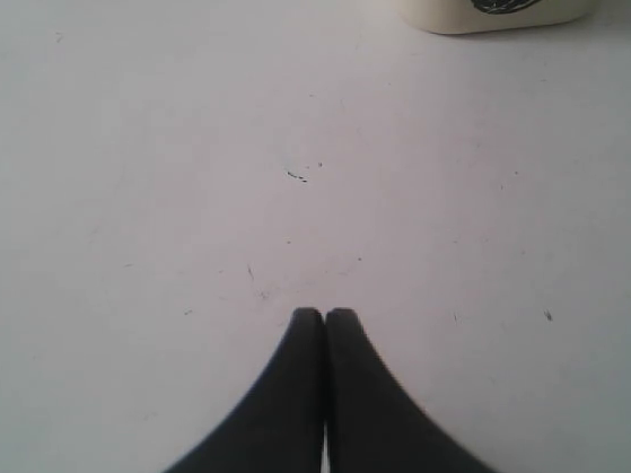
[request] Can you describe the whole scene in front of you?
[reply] A pale, mostly bare surface with scattered dark marks fills most of the view. A cream-coloured object with a dark patch is cut off by the top edge towards the right. My dark gripper fingers reach in from the bottom.
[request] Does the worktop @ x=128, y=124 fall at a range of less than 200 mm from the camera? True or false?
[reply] False
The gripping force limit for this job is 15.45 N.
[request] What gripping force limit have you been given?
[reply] 15.45 N
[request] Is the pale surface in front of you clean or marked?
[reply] It is marked with small dark scuffs and specks.
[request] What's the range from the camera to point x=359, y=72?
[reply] 417 mm
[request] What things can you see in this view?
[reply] Scuffed pale surface, partly visible cream object, dark gripper fingers
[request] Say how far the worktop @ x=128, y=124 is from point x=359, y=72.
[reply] 175 mm
